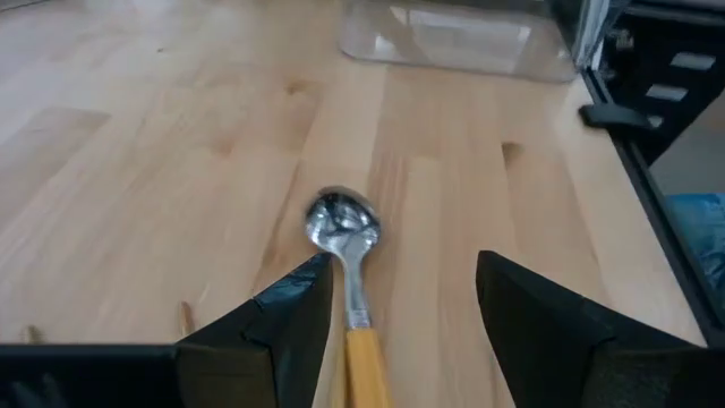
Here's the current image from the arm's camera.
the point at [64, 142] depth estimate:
9 inches
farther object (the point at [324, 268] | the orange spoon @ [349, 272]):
The orange spoon @ [349, 272]
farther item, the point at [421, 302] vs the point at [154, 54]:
The point at [154, 54]
